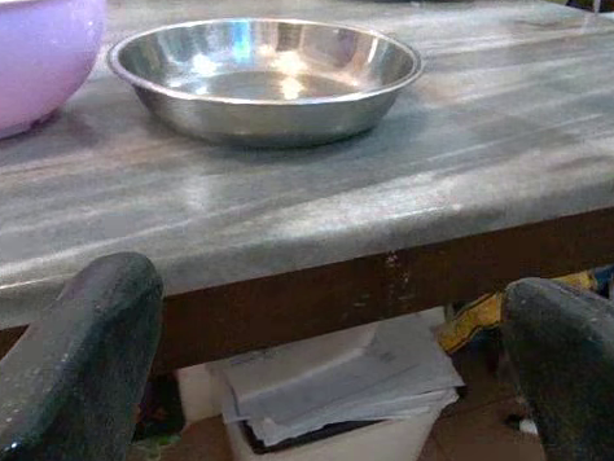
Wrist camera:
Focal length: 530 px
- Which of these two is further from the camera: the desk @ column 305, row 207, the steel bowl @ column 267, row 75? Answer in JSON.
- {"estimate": "steel bowl"}
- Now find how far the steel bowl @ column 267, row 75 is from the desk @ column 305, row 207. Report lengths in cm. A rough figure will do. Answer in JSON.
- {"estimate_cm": 13}
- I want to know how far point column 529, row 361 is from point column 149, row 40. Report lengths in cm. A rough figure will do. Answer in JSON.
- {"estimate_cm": 26}
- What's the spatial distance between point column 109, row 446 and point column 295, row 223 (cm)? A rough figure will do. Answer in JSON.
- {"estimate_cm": 13}
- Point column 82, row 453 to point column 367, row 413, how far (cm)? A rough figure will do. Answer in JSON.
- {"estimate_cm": 69}
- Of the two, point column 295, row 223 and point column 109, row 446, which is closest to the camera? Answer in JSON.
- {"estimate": "point column 109, row 446"}
